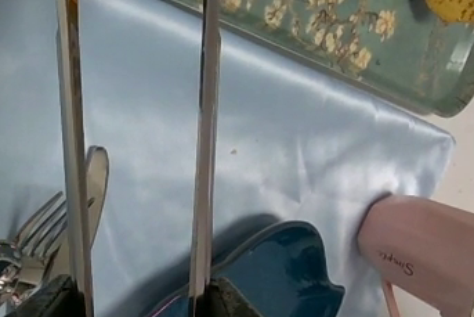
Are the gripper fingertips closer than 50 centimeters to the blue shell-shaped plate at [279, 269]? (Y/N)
Y
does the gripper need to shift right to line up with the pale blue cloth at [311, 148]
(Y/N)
Y
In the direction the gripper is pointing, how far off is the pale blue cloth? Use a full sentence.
Ignoring sideways offset, the pale blue cloth is ahead of the fingertips along the gripper's axis by 20.1 centimeters.
